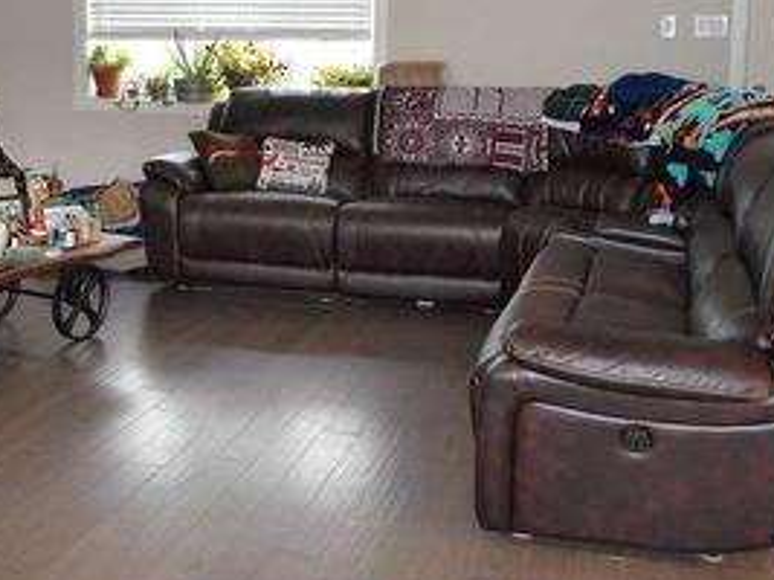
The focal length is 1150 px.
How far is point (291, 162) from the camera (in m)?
5.645
